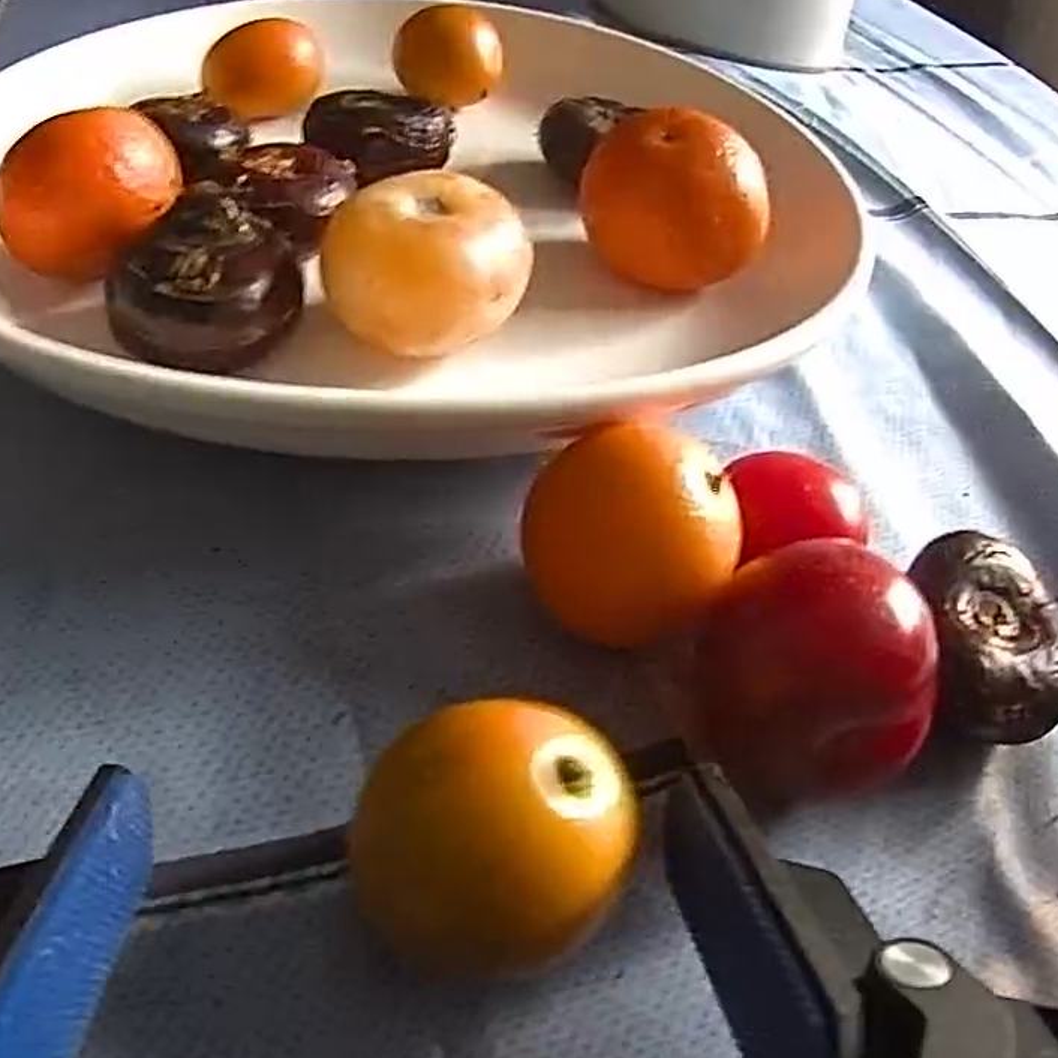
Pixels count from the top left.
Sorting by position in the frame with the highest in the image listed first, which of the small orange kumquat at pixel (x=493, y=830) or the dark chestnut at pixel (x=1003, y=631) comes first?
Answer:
The dark chestnut.
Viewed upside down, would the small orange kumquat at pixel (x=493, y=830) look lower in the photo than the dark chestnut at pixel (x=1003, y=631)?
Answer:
No.
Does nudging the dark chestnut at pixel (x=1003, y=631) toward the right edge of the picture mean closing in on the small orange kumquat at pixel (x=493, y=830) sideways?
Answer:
No.
